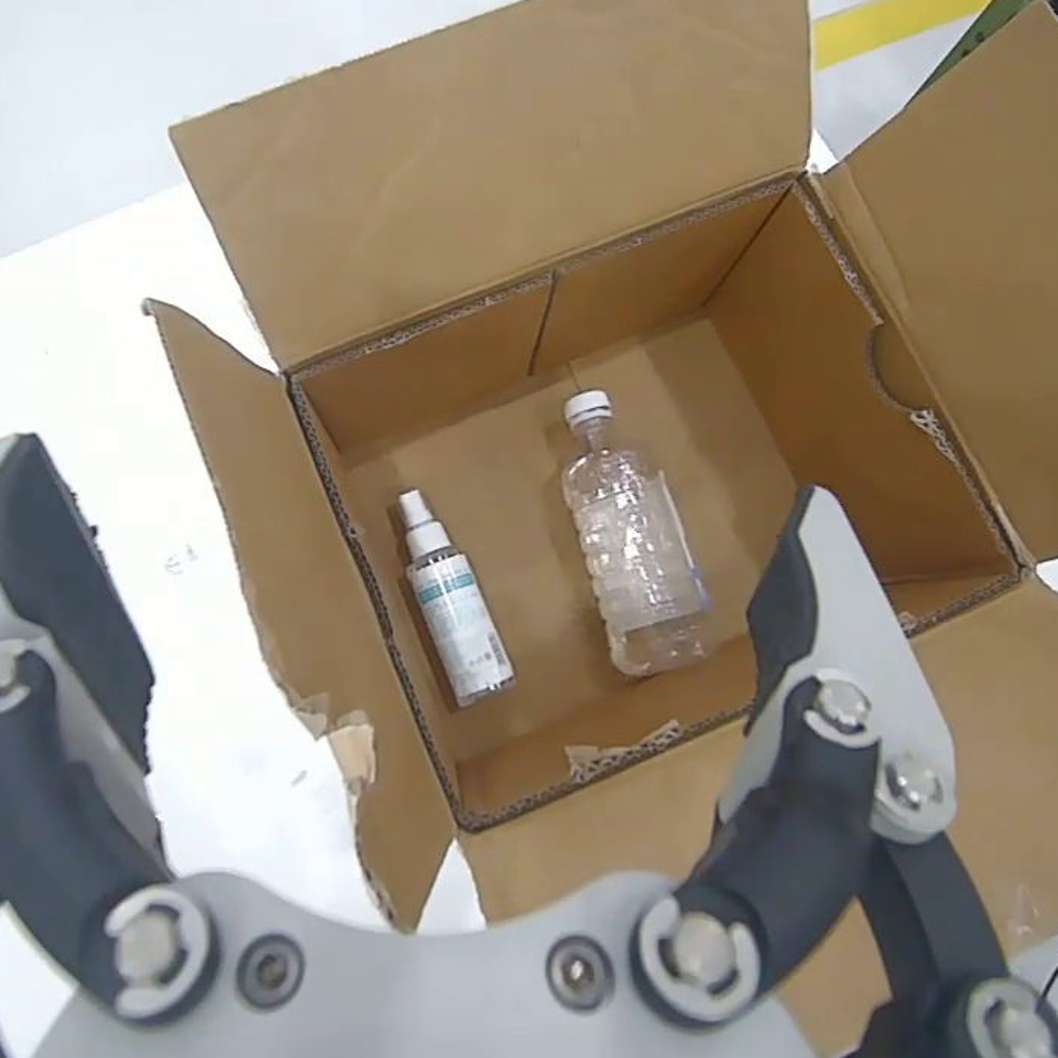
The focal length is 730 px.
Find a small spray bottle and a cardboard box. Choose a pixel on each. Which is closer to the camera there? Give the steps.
Small spray bottle: at (442, 583), depth: about 46.2 cm
Cardboard box: at (990, 332), depth: about 34.1 cm
Depths: 34.1 < 46.2
Answer: cardboard box
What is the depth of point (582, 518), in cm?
48.2
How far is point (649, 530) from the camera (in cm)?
46.0
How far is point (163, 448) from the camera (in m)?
0.528
